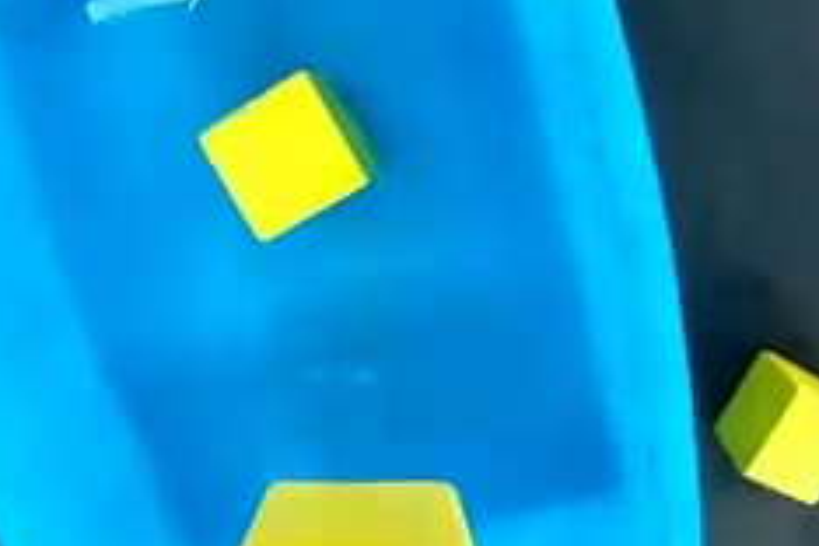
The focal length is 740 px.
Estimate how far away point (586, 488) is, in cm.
21.9
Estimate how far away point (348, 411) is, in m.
0.221
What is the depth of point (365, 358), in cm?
21.5
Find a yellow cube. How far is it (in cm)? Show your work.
Position in the image: (288, 155)
Endpoints: (228, 192), (347, 119)
Size in the image = sqrt((347 - 228)^2 + (192 - 119)^2) = 140 px
Actual size ≈ 3.3 cm
Distance = focal length * actual size / size in the image = 740 * 3.3 / 140 = 17.4 cm
